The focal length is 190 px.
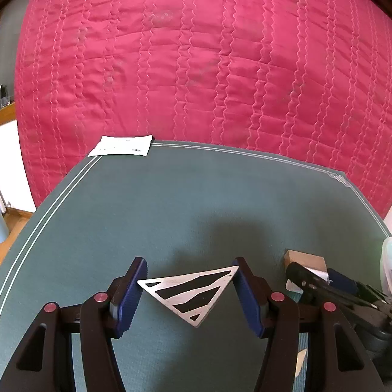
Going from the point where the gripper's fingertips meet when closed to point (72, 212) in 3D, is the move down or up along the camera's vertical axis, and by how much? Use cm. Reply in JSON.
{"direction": "up", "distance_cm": 2.4}

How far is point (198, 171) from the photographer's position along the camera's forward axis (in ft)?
1.192

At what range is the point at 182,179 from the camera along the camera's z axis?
13.12 inches

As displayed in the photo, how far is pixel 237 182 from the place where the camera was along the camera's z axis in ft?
1.125

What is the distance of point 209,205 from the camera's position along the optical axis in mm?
282

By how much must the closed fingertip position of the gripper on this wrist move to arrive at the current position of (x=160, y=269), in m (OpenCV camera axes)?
(-0.033, 0.033, 0.057)

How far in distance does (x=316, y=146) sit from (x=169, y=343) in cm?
59.9

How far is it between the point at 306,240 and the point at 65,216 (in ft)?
1.197

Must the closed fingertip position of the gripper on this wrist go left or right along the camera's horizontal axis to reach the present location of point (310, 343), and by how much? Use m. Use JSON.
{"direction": "right", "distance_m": 0.056}

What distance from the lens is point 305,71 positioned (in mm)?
352

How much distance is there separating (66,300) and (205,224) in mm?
197

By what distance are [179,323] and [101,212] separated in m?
0.187

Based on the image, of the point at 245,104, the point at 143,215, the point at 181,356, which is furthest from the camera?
the point at 245,104

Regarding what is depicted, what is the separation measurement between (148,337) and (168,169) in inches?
11.48

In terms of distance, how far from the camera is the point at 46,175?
1.728 feet

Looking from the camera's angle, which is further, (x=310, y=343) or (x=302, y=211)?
(x=302, y=211)

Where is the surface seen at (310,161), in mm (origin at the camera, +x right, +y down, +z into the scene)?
(362, -115, 500)

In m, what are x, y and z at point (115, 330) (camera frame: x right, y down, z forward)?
(-0.033, 0.054, 0.055)

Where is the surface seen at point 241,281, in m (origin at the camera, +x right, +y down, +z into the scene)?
(0.025, 0.044, 0.088)

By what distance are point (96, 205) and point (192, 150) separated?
26.9cm

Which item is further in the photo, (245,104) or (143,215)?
(245,104)

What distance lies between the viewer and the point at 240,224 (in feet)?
0.829

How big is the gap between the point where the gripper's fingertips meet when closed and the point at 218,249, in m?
0.095

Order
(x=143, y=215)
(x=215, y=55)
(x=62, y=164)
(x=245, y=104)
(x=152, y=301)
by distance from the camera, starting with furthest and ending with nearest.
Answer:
(x=62, y=164), (x=245, y=104), (x=215, y=55), (x=143, y=215), (x=152, y=301)

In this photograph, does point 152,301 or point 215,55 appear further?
point 215,55

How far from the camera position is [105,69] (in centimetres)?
37.5

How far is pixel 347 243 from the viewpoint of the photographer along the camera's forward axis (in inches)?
9.46
